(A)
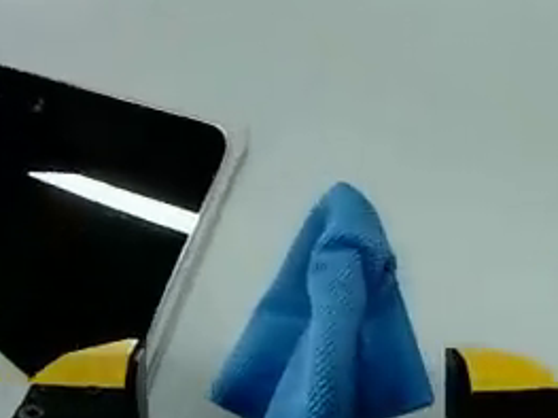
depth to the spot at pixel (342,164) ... 19.2 cm
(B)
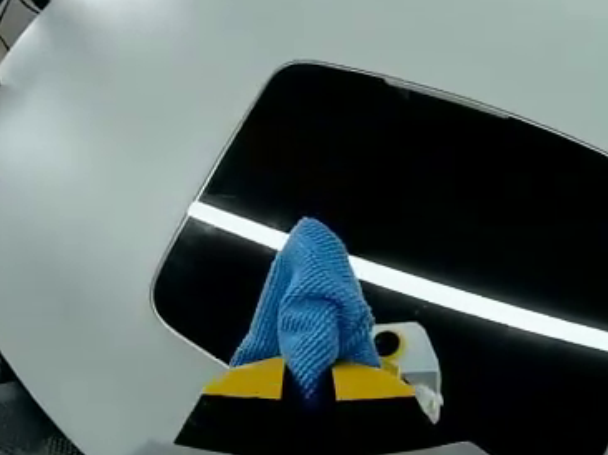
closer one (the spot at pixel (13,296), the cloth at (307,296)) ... the cloth at (307,296)
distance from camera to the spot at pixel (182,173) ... 18.5 cm
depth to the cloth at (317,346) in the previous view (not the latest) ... 13.5 cm
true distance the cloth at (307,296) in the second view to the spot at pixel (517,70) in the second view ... 17.3 cm
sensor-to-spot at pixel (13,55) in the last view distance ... 37.7 cm
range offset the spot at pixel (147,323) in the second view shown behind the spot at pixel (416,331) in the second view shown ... 3.3 cm
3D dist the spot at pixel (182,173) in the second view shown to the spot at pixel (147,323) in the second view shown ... 8.3 cm
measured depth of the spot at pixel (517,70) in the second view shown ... 16.0 cm
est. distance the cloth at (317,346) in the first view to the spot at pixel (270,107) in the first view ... 11.9 cm
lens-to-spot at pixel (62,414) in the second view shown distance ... 15.0 cm
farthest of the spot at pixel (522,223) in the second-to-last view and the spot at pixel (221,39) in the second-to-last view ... the spot at pixel (221,39) in the second-to-last view
